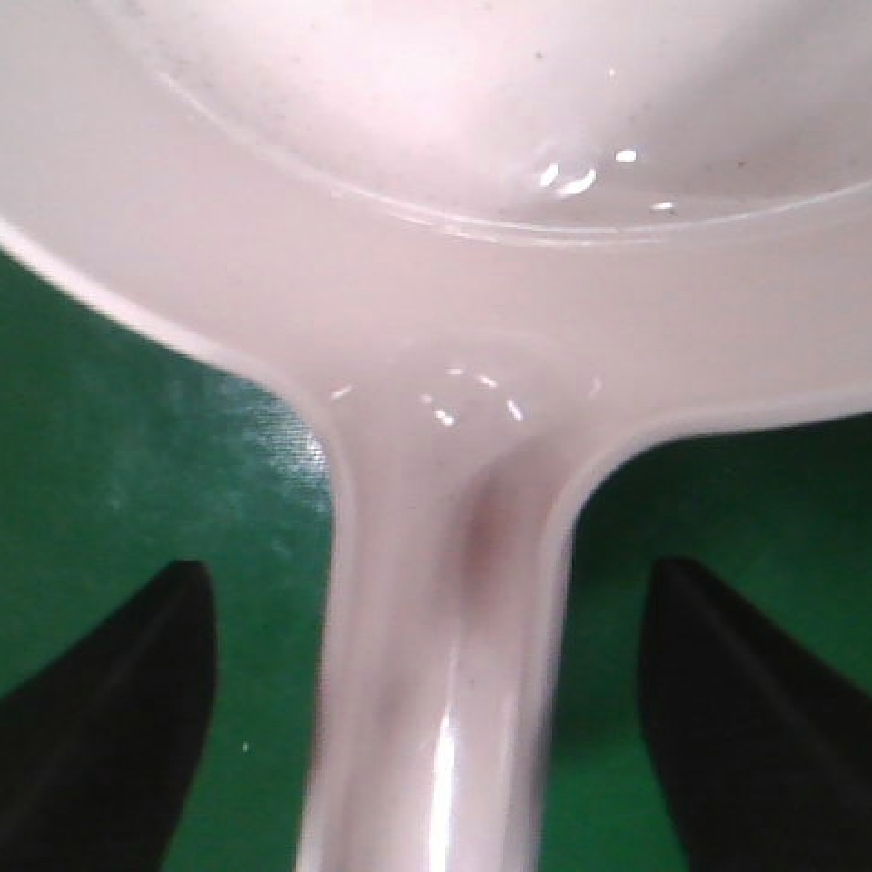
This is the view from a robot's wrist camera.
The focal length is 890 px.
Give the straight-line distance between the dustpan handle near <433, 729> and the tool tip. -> It's 1.5 cm.
